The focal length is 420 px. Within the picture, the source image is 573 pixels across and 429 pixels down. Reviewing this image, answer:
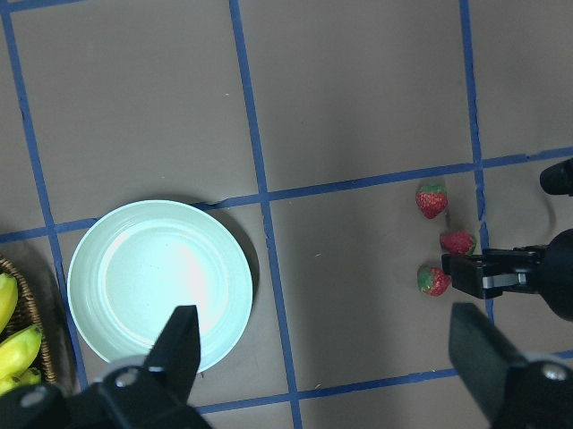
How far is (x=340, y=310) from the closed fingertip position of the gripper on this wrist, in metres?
0.316

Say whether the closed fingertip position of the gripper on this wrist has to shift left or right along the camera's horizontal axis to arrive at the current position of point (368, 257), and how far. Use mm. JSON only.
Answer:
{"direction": "right", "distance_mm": 70}

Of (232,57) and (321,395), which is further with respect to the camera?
(321,395)

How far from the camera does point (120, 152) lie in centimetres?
43.9

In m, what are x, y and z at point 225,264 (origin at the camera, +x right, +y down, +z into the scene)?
(-0.073, 0.056, 0.446)

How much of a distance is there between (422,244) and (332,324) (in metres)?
0.133

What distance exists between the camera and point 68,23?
1.388ft

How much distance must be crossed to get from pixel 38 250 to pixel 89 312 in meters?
0.088

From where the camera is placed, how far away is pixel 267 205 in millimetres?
448

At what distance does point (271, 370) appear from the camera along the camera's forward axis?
0.472m

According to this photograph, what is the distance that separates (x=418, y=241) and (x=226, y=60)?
0.921 feet

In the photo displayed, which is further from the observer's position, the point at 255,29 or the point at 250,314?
the point at 250,314

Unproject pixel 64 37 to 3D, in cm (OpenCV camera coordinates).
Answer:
(-23.3, -17.8, 42.4)

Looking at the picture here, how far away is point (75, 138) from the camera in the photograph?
43.6cm

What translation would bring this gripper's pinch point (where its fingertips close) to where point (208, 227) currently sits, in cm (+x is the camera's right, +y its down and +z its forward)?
(-10.0, -2.3, 27.6)

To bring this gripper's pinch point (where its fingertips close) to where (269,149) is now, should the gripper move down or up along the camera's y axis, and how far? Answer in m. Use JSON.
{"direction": "up", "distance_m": 0.105}

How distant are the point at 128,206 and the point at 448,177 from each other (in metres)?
0.335

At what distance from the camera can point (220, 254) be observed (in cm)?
44.4

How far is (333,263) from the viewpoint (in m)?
0.458

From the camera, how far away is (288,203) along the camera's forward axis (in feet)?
1.471

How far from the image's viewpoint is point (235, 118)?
43.7cm

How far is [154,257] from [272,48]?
0.252 meters

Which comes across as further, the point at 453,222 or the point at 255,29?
the point at 453,222

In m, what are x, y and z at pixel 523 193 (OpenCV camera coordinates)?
(0.249, -0.021, 0.454)

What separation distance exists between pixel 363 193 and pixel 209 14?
0.242m
